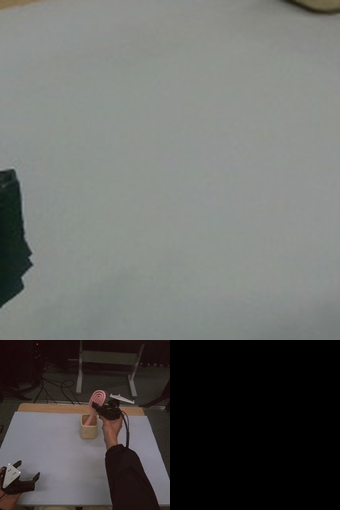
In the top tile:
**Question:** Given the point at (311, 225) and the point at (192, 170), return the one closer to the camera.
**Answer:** The point at (311, 225)

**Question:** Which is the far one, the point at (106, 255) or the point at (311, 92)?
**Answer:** The point at (311, 92)

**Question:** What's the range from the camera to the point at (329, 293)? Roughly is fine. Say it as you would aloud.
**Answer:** Six inches

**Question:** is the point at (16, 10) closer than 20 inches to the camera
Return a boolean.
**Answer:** True

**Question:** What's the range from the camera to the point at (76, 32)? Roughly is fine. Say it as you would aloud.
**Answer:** Fourteen inches

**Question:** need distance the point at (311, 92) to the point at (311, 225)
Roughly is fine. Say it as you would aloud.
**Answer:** Four inches

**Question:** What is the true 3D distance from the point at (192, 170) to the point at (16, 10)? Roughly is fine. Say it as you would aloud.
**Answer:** Eleven inches

